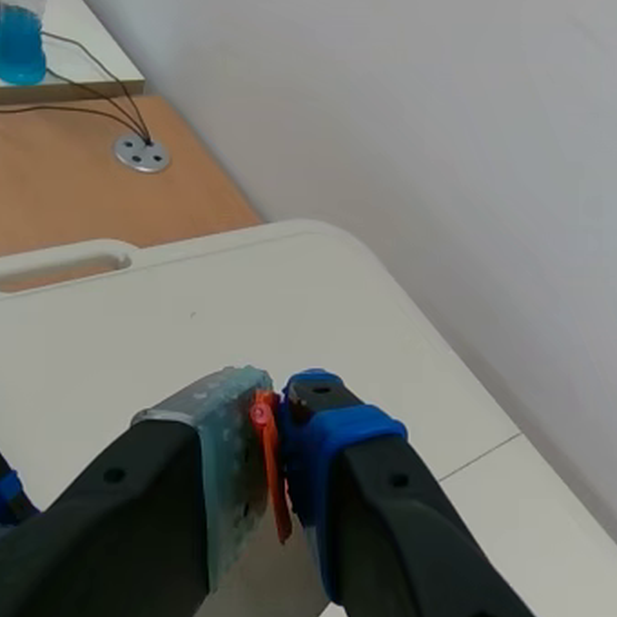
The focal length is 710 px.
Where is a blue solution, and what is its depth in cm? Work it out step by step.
Location: (15, 51)
Endpoints: (18, 8), (18, 84)
Size in the image = 84 - 8 = 76 px
Real size: about 8.9 cm
Depth = focal length * real size / size in the image = 710 * 8.9 / 76 = 83.1 cm
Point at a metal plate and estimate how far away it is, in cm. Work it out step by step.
Location: (137, 155)
Endpoints: (115, 146), (169, 162)
Size in the image = sqrt((169 - 115)^2 + (162 - 146)^2) = 56 px
Real size: about 7.1 cm
Depth = focal length * real size / size in the image = 710 * 7.1 / 56 = 90.0 cm
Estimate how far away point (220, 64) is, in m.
0.92
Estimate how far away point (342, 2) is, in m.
0.75
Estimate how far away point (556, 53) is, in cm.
60.4
